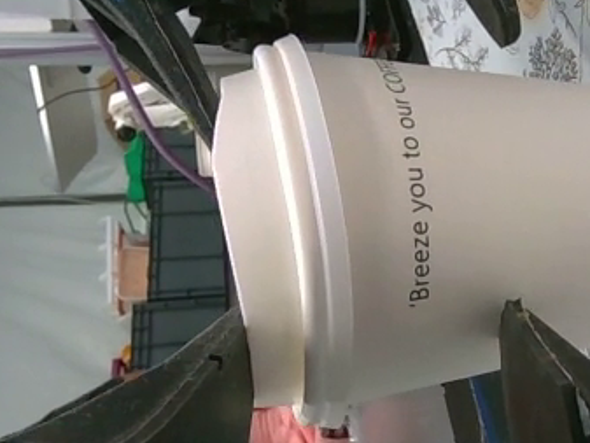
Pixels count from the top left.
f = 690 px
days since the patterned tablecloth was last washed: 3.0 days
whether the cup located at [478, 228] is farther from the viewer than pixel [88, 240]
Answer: No.
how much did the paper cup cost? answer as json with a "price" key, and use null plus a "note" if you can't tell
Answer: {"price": null, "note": "can't tell the price from the photo"}
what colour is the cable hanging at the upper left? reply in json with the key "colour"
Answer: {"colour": "purple"}
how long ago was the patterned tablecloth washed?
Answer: it was last washed 3.0 days ago.
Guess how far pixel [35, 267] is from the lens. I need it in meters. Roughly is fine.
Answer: 3.2
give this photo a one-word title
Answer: breeze
